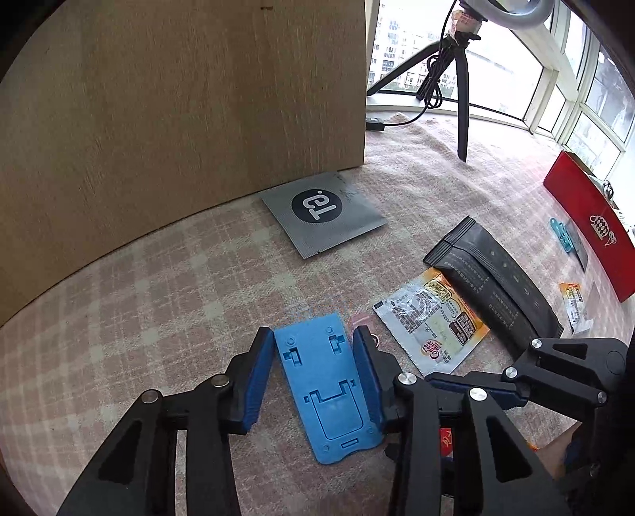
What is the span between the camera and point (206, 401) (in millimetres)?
64

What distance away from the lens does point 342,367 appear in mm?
117

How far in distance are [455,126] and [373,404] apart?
477 mm

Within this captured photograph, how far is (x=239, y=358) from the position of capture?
91 mm

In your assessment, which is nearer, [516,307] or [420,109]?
[516,307]

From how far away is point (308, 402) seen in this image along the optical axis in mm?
107

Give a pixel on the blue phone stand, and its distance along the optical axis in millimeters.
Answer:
[324,383], 112 millimeters

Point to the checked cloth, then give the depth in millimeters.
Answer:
(158, 298), 136 millimeters

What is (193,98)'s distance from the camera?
11.6 centimetres

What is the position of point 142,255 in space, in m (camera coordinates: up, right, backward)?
(0.011, -0.131, -0.153)

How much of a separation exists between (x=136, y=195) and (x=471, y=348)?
254 mm

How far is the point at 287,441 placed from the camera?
99 millimetres

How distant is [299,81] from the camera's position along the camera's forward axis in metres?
0.14

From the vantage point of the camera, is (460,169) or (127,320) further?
(460,169)

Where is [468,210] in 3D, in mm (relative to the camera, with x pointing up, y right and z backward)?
(59, 153, -202)

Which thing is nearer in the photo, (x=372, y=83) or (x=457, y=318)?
(x=457, y=318)

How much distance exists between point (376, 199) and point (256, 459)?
20.4 cm

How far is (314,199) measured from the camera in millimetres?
181

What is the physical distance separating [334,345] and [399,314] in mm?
46
